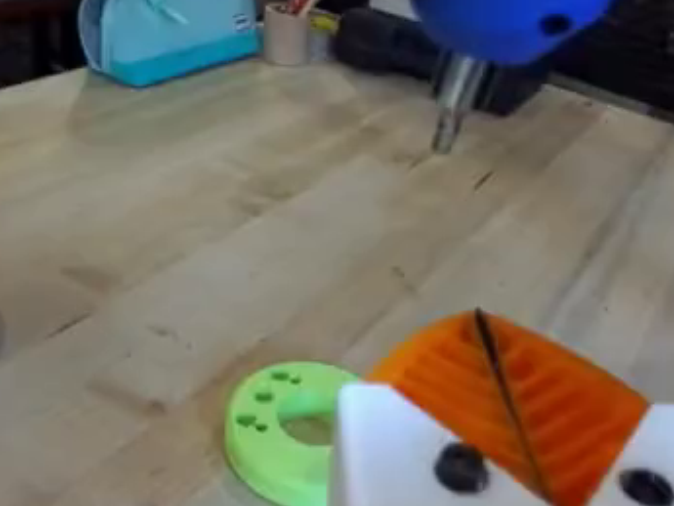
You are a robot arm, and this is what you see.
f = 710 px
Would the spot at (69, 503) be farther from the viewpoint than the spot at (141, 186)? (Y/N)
N
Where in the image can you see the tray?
No tray in view, so I can't say.
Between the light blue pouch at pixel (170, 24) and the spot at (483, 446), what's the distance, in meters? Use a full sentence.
As the crow flies, the light blue pouch at pixel (170, 24) to the spot at (483, 446) is 0.710 meters.
